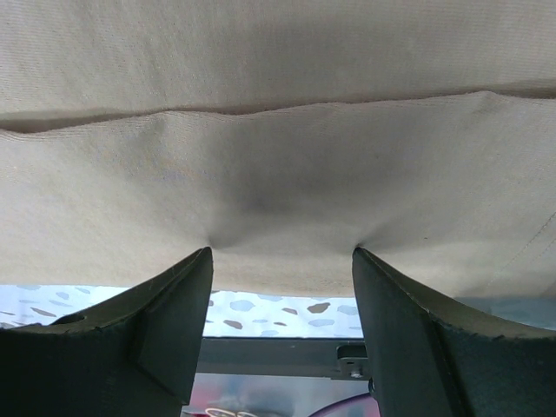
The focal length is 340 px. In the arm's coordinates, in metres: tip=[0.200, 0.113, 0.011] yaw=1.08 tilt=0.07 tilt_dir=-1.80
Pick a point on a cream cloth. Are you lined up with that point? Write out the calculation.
Cream cloth: pixel (439, 182)
Going straight down, the gripper lands at: (282, 250)
Offset right in the picture ≈ 0.052 m
Offset up in the picture ≈ 0.046 m
Picture right, in the arm's axes = (cos(yaw), sin(yaw)) = (cos(1.08), sin(1.08)) = (0.471, 0.882)
Picture up, in the arm's axes = (-sin(yaw), cos(yaw)) = (-0.882, 0.471)
Move = offset right · picture right + offset up · picture up = 0.052 · (0.471, 0.882) + 0.046 · (-0.882, 0.471) = (-0.016, 0.068) m
Goal = tip + move = (0.200, 0.113) + (-0.016, 0.068) = (0.184, 0.181) m
Length of the move = √((-0.016)² + 0.068²) = 0.070 m
Lined up (within 0.02 m)? 0.070 ≥ 0.02, so no
